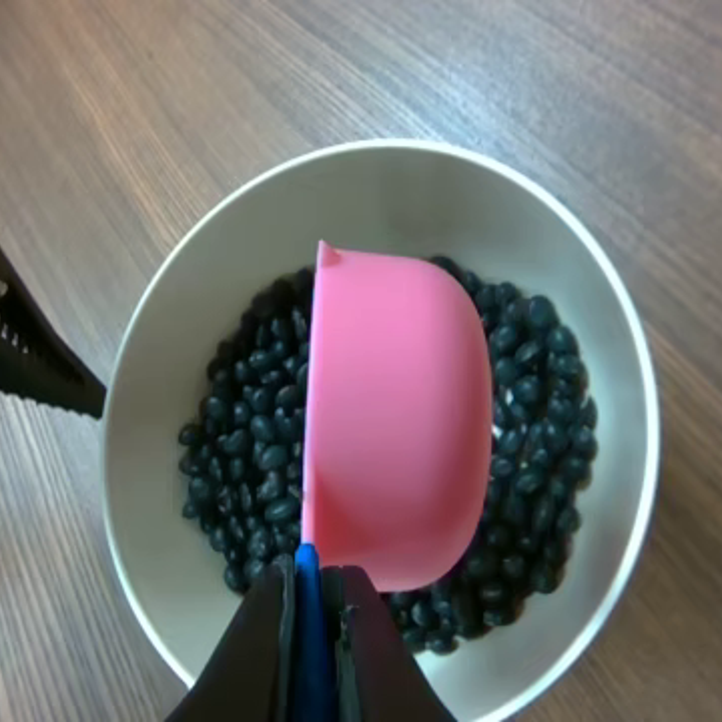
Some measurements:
- required lateral move for the white bowl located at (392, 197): right
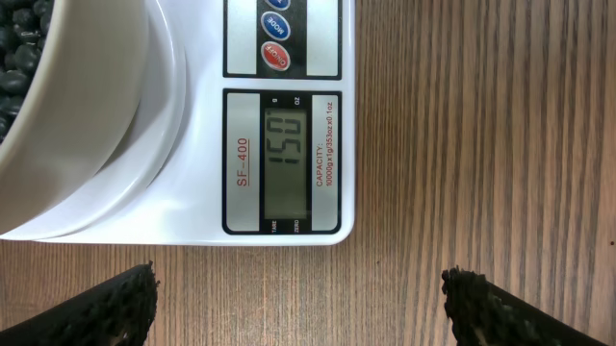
- required lateral move for the scale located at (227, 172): left
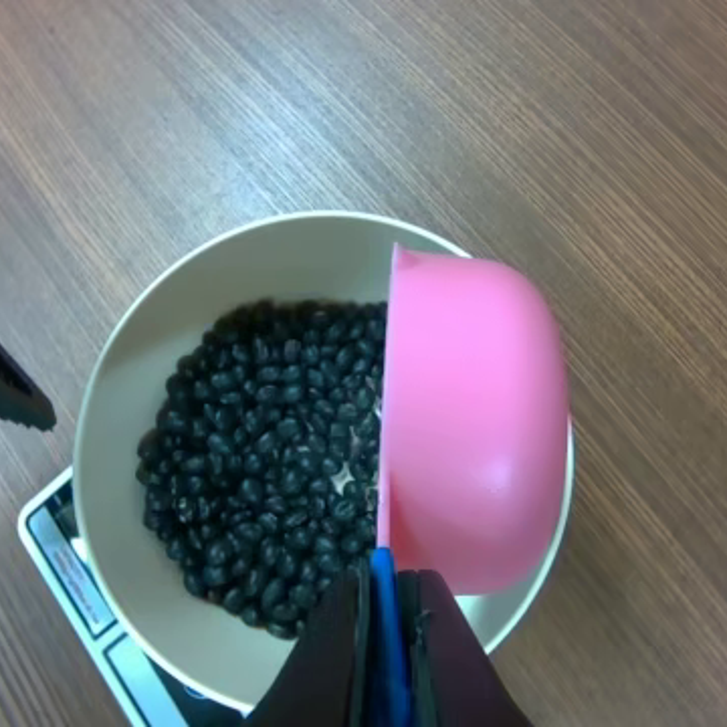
- required lateral move for the pink scoop: right
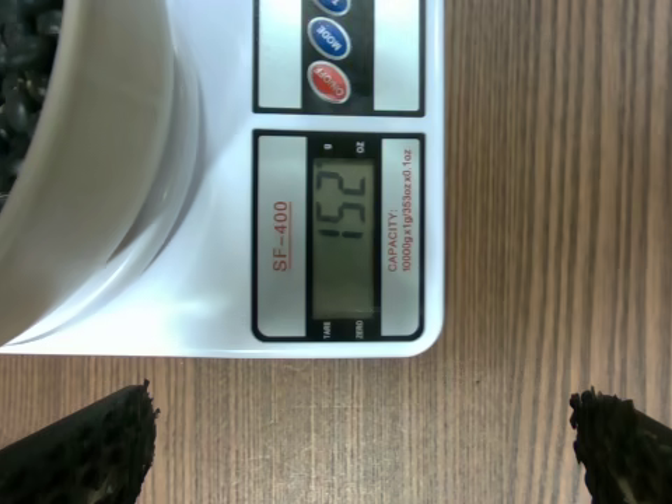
- required lateral move for the scale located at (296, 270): left
